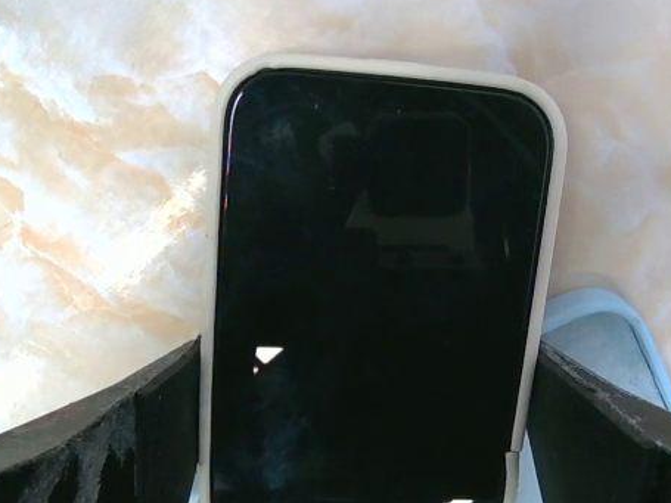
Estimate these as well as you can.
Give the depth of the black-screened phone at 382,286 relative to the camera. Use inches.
5.0 in
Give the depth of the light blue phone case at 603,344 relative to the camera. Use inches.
5.8 in
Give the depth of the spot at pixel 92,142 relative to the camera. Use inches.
5.5 in
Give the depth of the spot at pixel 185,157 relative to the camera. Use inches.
5.5 in
